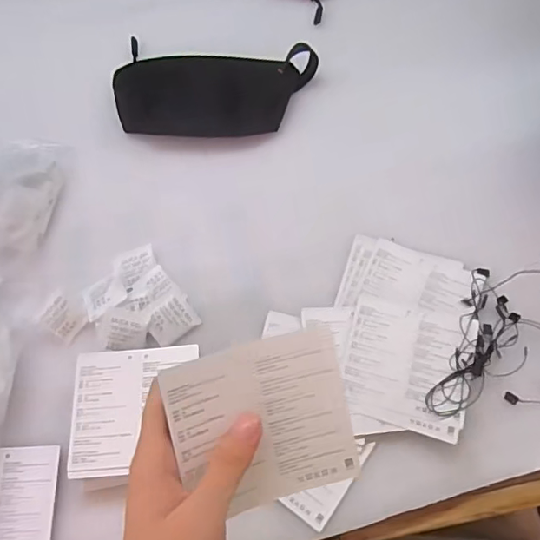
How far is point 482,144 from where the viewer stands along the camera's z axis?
1.732 feet

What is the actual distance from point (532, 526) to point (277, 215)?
376mm

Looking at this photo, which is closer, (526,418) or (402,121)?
(526,418)

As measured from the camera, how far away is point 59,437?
429 mm

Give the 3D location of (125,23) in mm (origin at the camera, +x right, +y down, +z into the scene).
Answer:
(-167, -284, 598)

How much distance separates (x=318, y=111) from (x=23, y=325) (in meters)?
0.355

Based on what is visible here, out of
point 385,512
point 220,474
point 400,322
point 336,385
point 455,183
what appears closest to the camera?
point 220,474

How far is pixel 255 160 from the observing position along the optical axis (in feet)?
1.708

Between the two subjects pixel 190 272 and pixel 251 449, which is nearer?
pixel 251 449

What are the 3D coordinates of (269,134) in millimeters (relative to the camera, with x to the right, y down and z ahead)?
(0, -139, 531)

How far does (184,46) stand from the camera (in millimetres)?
593

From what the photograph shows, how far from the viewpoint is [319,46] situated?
581 millimetres

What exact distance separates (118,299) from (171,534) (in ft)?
0.811

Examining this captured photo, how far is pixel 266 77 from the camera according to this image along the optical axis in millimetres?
533

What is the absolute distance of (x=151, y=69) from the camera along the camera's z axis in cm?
52.0

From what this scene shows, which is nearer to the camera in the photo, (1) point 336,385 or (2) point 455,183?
(1) point 336,385

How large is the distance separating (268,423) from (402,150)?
1.136ft

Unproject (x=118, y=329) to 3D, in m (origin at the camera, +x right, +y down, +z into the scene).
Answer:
(-0.129, 0.051, 0.442)

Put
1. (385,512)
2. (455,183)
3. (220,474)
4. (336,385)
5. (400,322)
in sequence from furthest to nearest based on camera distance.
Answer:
1. (455,183)
2. (400,322)
3. (385,512)
4. (336,385)
5. (220,474)

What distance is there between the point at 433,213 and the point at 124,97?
33.2cm

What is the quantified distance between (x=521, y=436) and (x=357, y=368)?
139 millimetres

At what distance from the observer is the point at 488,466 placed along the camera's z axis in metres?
0.402

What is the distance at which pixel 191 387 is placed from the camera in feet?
0.885
